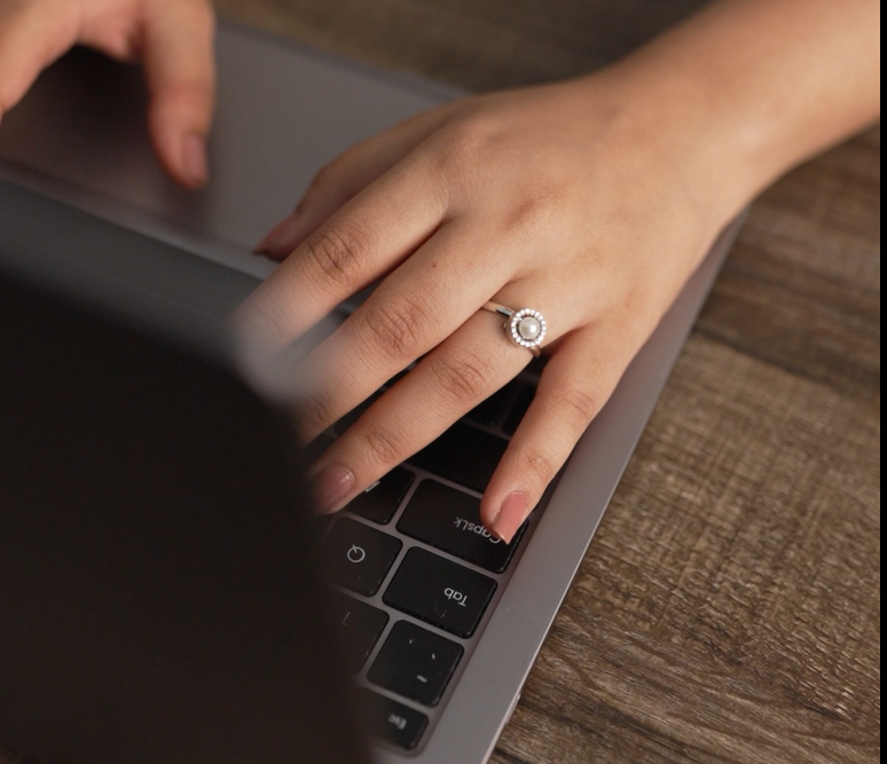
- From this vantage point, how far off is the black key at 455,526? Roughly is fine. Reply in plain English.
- From the lens, the black key at 455,526 is about 31 centimetres away.
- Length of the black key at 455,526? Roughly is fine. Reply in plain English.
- Tip to tip, the black key at 455,526 measures about 3 centimetres.
